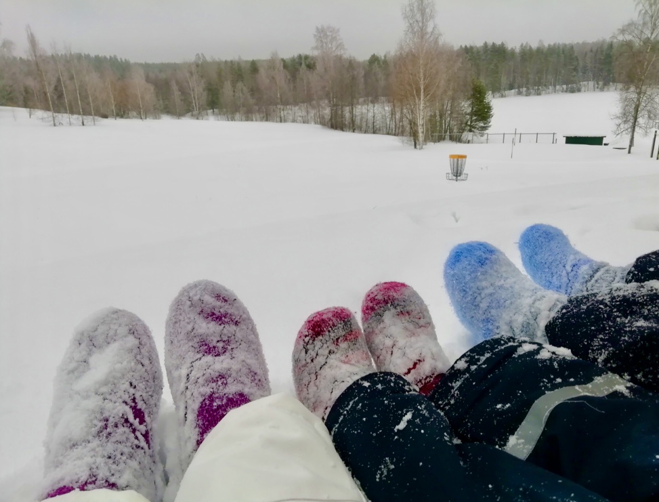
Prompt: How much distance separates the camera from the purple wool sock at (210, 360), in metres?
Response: The depth is 0.53 metres.

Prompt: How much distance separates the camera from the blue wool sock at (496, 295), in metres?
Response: The depth is 0.59 metres.

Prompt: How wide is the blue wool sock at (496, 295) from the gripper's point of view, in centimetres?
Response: 10 centimetres

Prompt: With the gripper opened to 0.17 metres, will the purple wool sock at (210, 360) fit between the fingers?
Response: yes

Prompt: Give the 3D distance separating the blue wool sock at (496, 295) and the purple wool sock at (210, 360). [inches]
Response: My estimate is 15 inches.

